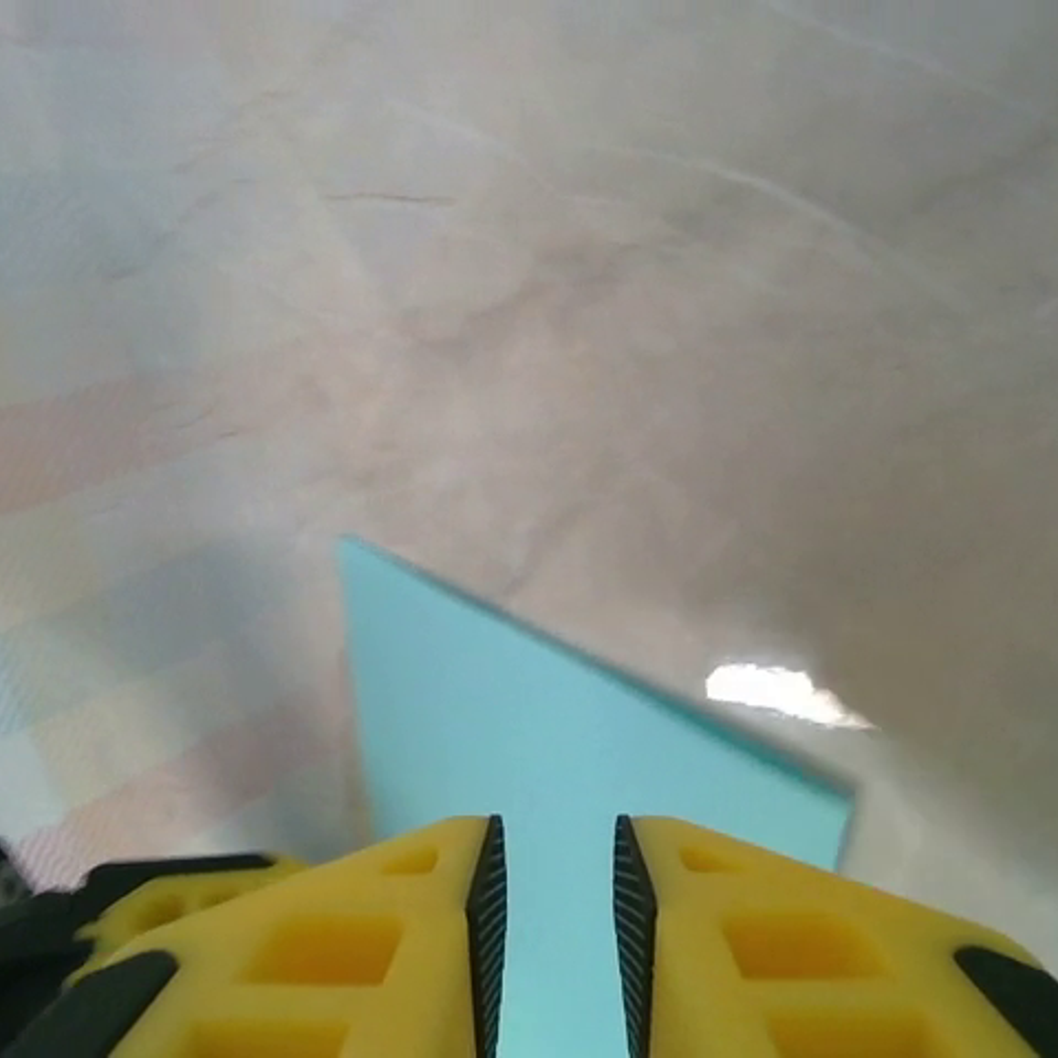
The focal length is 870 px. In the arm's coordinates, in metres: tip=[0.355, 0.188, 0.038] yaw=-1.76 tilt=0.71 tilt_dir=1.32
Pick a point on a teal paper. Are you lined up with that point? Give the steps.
Teal paper: pixel (483, 717)
Spot straight below the gripper: (693, 738)
Error right in the image ≈ -0.039 m
Error up in the image ≈ -0.015 m (as if seen from straight overhead; perspective puts the point's pixel above the landing spot)
Image right, in the arm's axes = (cos(yaw), sin(yaw)) = (cos(-1.76), sin(-1.76)) = (-0.188, -0.982)
Image up, in the arm's axes = (-sin(yaw), cos(yaw)) = (0.982, -0.188)
Move = error right × image right + error up × image up = -0.039 × (-0.188, -0.982) + (-0.015) × (0.982, -0.188) = (-0.007, 0.041) m
Target = tip + move = (0.355, 0.188) + (-0.007, 0.041) = (0.348, 0.229) m
Distance to move = √((-0.007)² + 0.041²) = 0.042 m
Lined up (within 0.02 m)? 0.042 ≥ 0.02, so no
